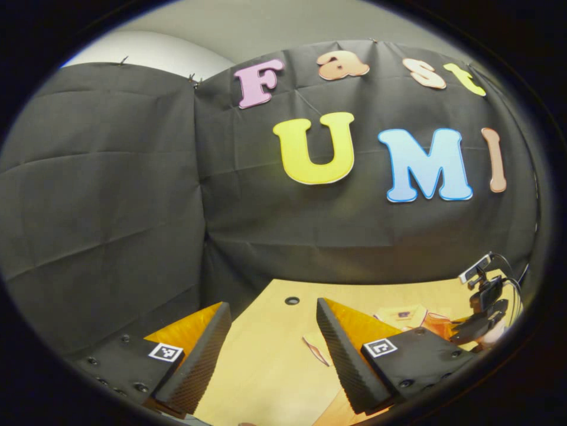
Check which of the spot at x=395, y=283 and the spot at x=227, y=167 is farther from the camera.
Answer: That's the spot at x=227, y=167.
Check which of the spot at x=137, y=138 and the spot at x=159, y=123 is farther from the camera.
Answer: That's the spot at x=159, y=123.
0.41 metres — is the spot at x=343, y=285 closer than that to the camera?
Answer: no
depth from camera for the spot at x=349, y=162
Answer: Around 0.675 metres.
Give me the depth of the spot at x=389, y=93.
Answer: Its depth is about 0.537 metres.
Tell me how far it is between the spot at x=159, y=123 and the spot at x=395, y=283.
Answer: Just about 1.384 metres.
